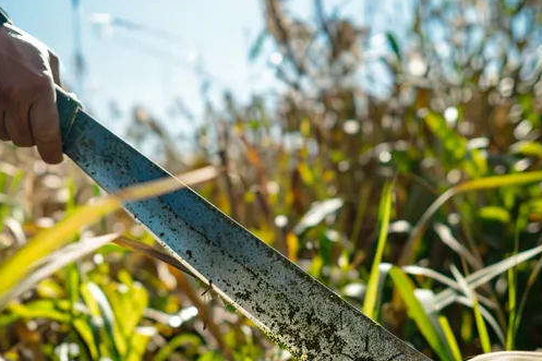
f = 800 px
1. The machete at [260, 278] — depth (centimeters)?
Somewhere near 57.8 cm.
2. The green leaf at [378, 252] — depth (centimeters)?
Somewhere near 71.3 cm.
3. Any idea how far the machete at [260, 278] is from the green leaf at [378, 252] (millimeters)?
Straight line: 183 mm.
